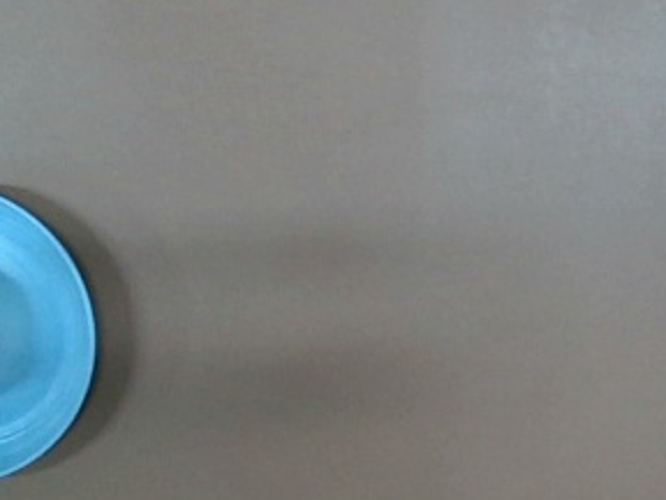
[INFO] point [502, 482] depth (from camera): 583 mm
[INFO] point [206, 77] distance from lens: 584 mm
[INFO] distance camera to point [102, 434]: 626 mm
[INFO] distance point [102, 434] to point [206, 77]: 247 mm
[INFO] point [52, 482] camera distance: 636 mm
